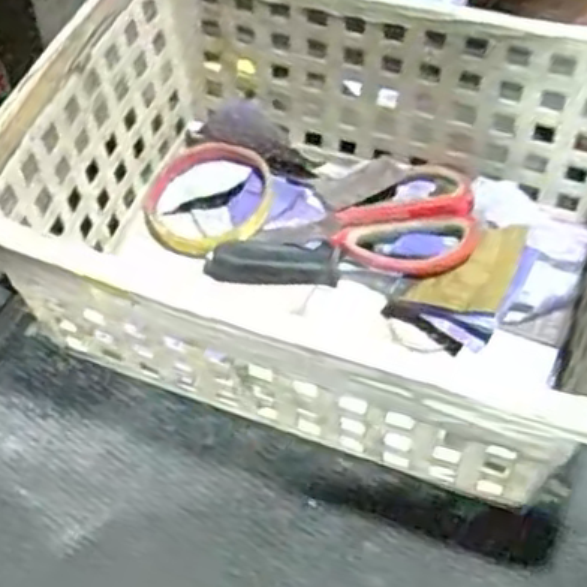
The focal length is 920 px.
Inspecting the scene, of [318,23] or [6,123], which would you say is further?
[318,23]

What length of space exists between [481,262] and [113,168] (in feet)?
0.756

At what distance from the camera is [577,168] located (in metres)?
0.565

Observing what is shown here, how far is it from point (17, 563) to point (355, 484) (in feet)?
0.607

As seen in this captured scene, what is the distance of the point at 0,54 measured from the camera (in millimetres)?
608

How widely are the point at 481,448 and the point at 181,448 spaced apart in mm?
172

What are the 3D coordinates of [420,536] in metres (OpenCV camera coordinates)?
(0.065, 0.125, 0.490)

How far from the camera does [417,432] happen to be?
1.483 ft

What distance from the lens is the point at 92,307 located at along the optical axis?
47.2cm

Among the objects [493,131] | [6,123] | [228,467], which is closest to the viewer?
[6,123]

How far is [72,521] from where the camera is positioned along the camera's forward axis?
1.626 ft

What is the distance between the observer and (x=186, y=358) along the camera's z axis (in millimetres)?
489

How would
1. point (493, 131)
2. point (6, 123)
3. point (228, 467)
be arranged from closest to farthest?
point (6, 123)
point (228, 467)
point (493, 131)

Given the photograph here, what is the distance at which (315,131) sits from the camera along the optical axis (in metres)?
0.624

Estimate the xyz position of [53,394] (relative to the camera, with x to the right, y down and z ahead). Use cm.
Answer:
(-14.3, 6.0, 54.6)

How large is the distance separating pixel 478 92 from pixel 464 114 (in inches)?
0.77

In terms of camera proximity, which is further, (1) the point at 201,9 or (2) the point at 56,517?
(1) the point at 201,9

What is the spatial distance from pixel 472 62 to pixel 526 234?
106 mm

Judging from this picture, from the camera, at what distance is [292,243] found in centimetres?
58.1

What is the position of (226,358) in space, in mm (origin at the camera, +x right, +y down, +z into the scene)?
(-34, 33, 465)

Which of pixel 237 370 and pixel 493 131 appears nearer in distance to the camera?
pixel 237 370

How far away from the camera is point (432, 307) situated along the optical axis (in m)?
0.539

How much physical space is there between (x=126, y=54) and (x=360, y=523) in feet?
0.997
